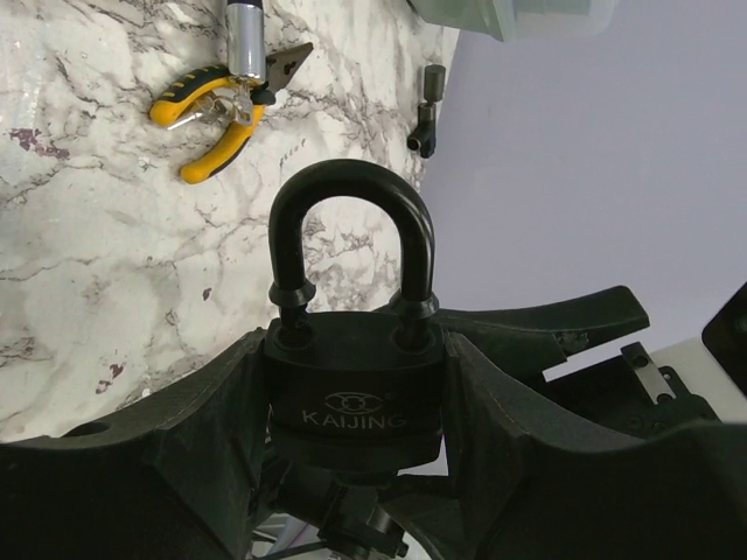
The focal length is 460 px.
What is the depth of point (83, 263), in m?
0.232
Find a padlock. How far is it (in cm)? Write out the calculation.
Location: (354, 378)
Endpoints: (280, 316), (430, 316)
Apparent span = 430 - 280 = 150 px
Real span ≈ 4.1 cm
Depth = focal length × real span / apparent span = 460 × 4.1 / 150 = 12.6 cm
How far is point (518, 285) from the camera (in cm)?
71.6
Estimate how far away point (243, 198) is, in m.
0.337
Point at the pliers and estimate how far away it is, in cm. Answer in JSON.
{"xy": [190, 99], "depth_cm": 25.1}
